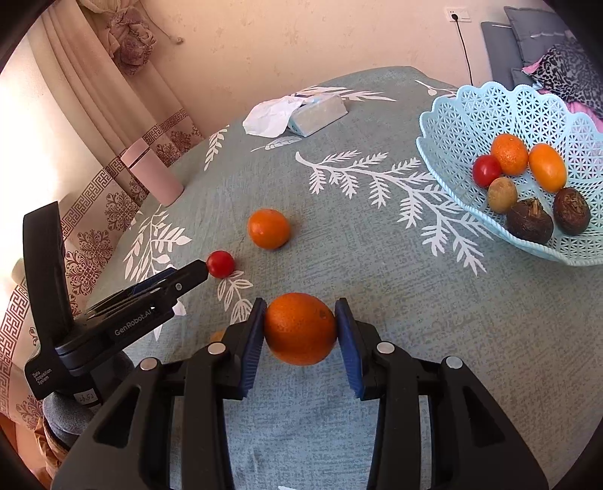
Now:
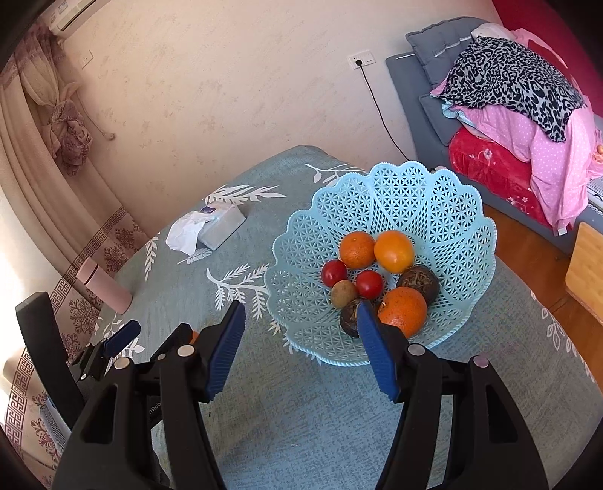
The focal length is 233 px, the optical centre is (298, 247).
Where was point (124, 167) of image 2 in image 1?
[191, 70]
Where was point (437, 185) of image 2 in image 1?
[576, 125]
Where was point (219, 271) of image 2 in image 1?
[314, 154]
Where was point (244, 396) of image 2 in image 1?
[355, 309]
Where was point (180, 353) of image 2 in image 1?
on the gripper
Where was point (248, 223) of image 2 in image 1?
[352, 115]
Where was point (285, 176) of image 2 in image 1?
[390, 86]
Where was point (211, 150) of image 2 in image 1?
[291, 63]
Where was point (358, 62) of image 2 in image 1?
[454, 16]
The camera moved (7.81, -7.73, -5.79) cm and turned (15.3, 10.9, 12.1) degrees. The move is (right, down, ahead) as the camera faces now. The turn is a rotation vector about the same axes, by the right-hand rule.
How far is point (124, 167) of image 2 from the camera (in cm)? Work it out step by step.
In image 1: (191, 70)
Lens distortion: too large to triangulate
Depth ≈ 89.6 cm
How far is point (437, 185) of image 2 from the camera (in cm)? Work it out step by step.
In image 1: (576, 125)
Lens distortion: too large to triangulate
Depth ≈ 20.1 cm
